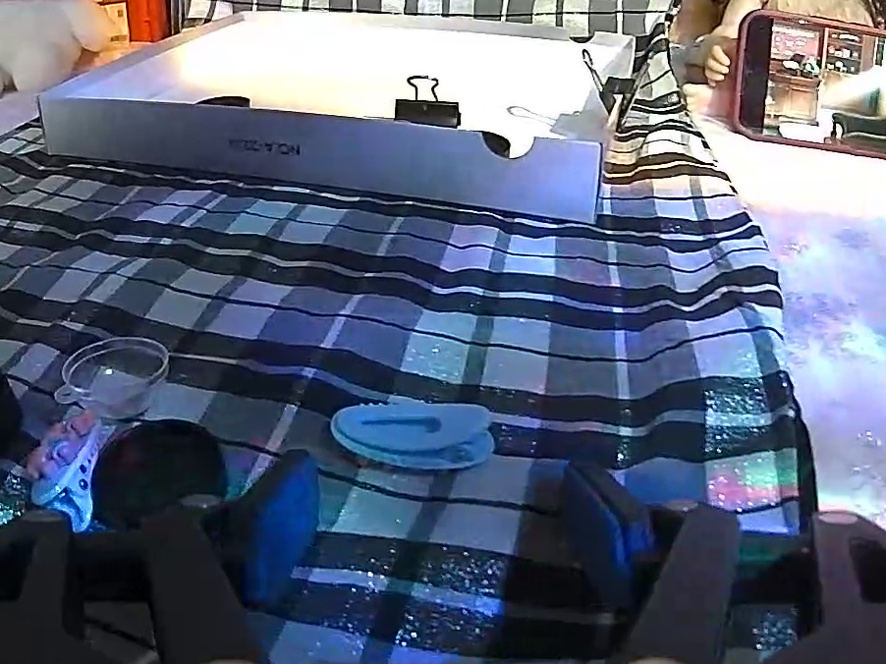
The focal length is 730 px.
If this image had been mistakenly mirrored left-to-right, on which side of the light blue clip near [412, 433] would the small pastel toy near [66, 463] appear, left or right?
right
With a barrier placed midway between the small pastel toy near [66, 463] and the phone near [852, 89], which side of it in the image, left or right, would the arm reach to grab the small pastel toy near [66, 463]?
left
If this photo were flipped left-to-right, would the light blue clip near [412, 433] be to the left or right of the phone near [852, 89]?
right
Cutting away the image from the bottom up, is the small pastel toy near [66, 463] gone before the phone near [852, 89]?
yes
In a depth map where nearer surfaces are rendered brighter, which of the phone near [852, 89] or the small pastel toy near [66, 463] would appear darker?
the phone
